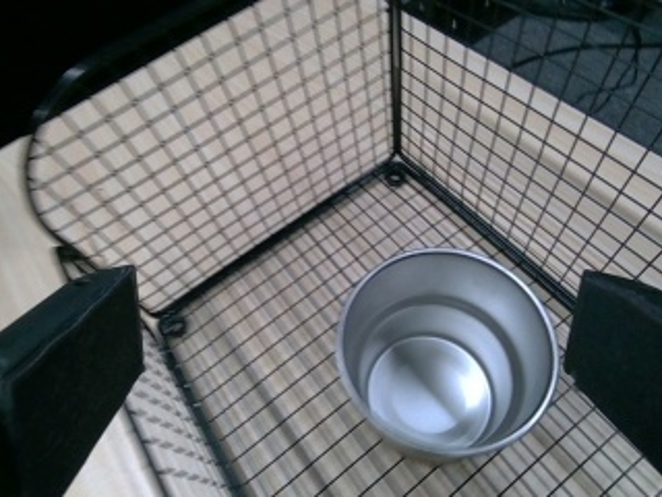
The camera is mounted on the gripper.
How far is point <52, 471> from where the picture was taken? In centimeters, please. 6.1 centimetres.
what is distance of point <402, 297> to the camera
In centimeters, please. 20.8 centimetres.
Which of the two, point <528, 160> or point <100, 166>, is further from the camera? Point <100, 166>.
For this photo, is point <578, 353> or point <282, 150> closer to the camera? Point <578, 353>.
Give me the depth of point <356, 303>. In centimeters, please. 18.4 centimetres.
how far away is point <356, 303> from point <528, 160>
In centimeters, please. 19.2 centimetres.
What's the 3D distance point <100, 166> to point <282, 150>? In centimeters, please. 15.9 centimetres.
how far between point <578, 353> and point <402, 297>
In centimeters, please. 12.3 centimetres.
